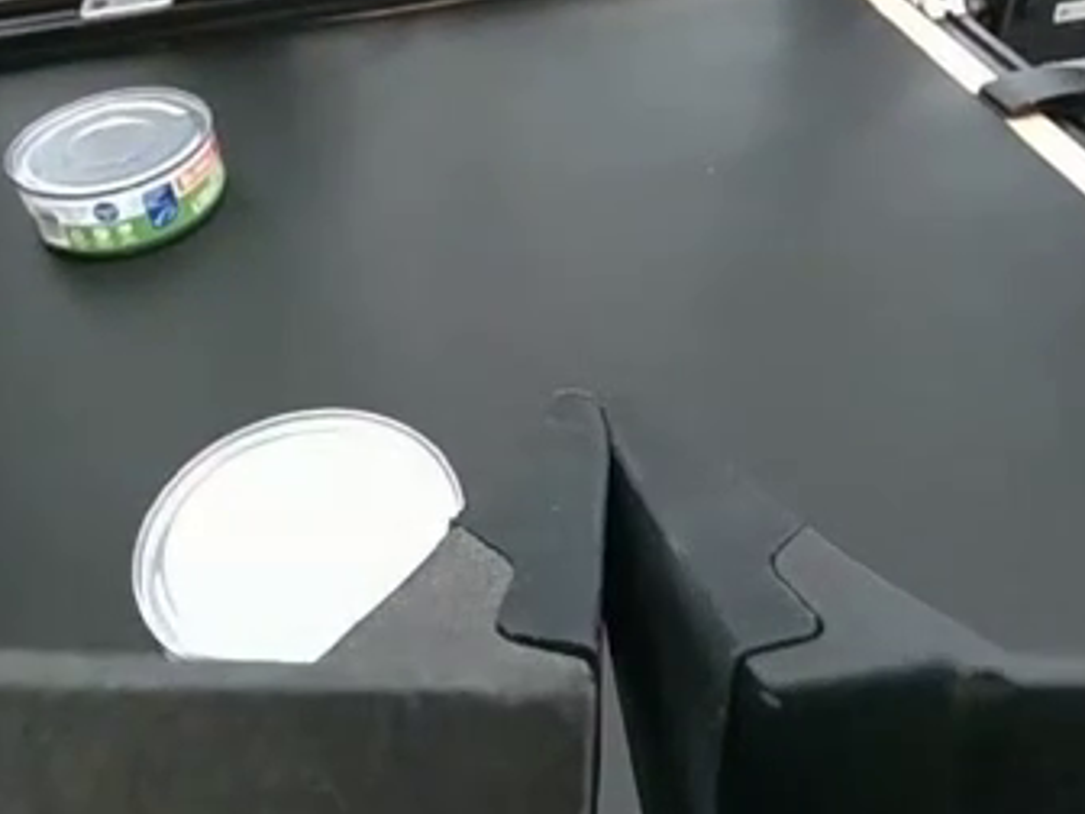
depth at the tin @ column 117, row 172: 42.2 centimeters
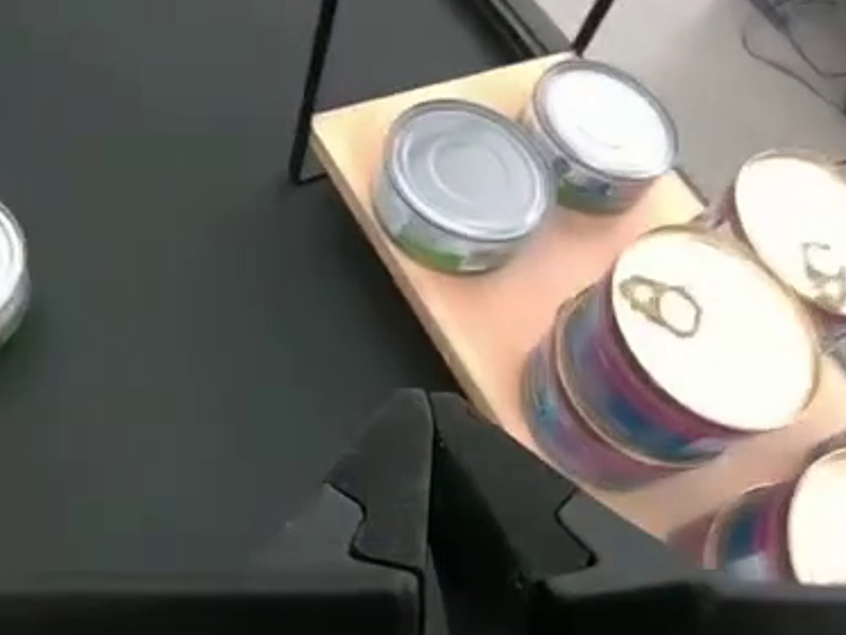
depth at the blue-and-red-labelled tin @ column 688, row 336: 26.3 centimeters
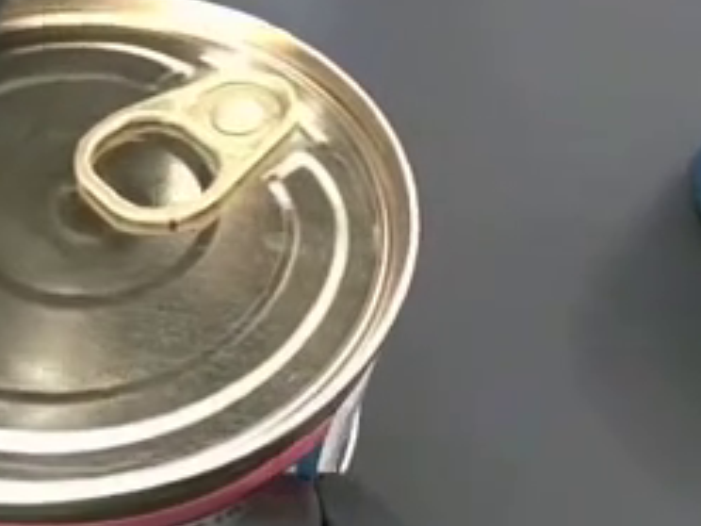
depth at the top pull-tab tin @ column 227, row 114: 12.3 centimeters
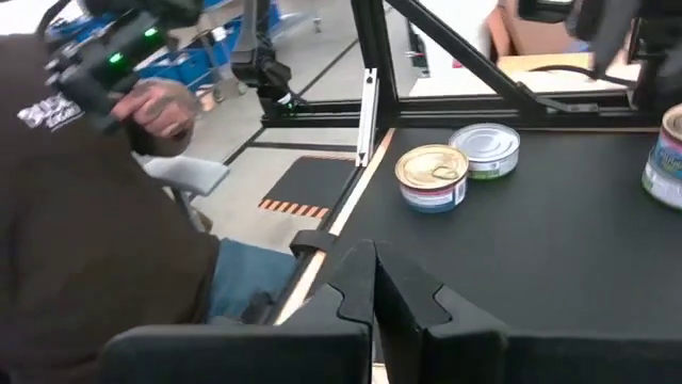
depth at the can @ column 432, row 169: 41.0 centimeters
